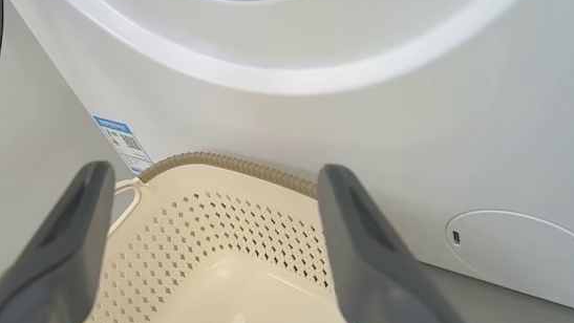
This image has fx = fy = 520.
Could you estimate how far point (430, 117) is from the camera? 330 millimetres
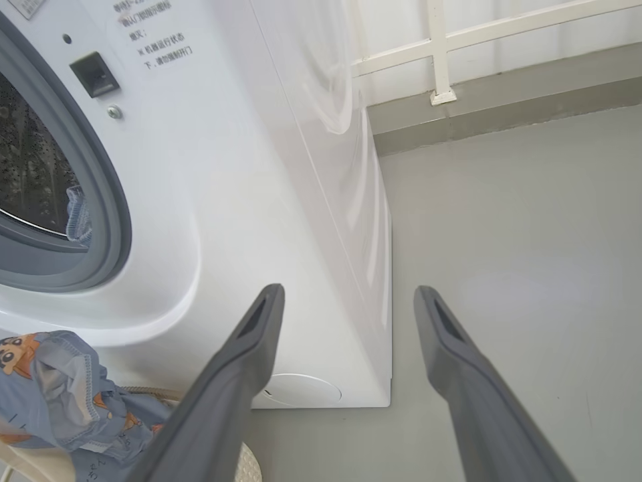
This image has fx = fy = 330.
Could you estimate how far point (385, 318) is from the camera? 450 millimetres
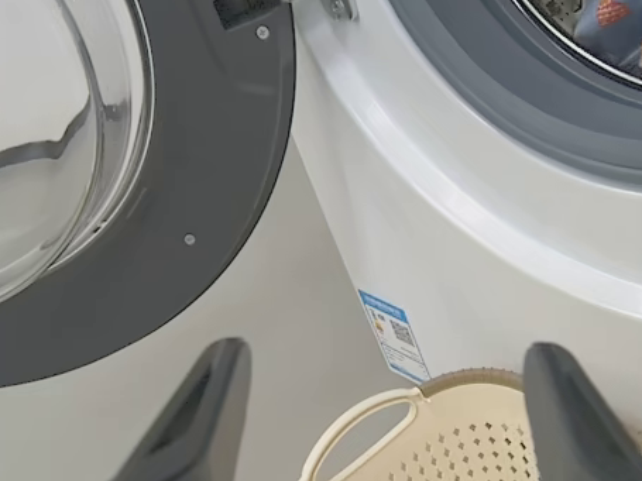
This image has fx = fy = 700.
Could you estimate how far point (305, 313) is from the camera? 853 millimetres
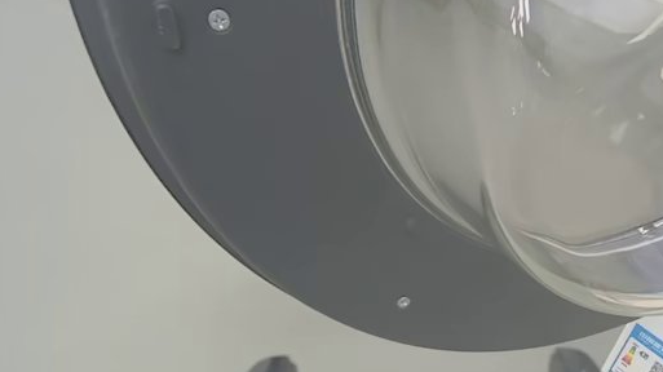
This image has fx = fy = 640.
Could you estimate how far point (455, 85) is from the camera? 230 millimetres
